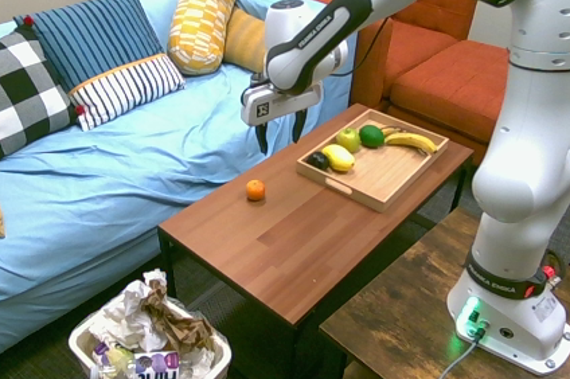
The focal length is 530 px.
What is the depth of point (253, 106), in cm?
113.7
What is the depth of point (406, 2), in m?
0.86
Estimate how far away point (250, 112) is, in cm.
114.2
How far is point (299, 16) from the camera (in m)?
1.04
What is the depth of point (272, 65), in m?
0.98
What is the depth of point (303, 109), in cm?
123.7
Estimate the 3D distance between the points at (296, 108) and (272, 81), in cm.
22.0
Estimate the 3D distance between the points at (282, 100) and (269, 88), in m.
0.05
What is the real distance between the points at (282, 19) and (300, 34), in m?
0.13
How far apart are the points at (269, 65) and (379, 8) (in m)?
0.23
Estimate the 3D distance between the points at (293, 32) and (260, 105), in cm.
17.6
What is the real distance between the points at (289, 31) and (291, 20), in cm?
2.2
